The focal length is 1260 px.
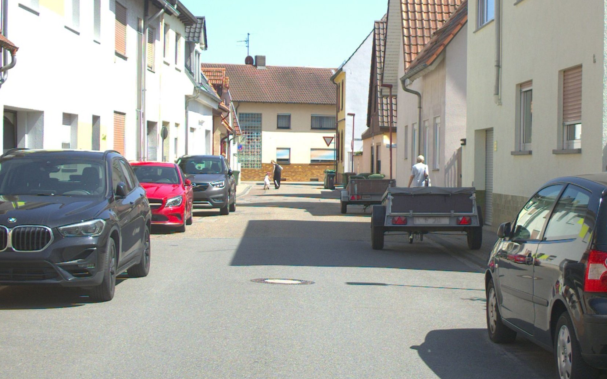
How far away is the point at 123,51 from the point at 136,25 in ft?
8.59

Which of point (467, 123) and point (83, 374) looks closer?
point (83, 374)

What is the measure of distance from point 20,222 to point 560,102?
10.9 m

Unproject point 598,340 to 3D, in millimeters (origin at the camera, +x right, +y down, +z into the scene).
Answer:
(1830, 928, 7799)

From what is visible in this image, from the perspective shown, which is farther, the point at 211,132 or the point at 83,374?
the point at 211,132

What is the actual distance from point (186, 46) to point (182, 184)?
61.8 ft

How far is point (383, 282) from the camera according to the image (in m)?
15.6

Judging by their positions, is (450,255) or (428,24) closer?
(450,255)

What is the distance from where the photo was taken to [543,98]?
862 inches

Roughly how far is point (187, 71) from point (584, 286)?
37400 millimetres

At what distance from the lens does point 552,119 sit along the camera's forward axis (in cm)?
2128

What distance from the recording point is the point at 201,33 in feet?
160

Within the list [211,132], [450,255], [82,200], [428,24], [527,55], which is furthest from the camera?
[211,132]

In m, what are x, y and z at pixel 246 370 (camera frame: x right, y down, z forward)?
(-0.41, 1.29, 9.04)

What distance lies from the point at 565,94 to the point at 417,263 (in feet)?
13.1

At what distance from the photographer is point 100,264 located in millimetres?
12819

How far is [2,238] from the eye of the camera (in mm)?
12582

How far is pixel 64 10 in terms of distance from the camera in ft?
82.0

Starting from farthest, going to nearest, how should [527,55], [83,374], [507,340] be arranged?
[527,55] → [507,340] → [83,374]

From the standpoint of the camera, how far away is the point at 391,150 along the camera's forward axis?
5423cm

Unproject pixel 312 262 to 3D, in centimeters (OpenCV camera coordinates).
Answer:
(14, 106, 1838)

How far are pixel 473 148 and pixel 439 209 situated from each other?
414 inches

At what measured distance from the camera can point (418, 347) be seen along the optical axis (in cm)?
1034
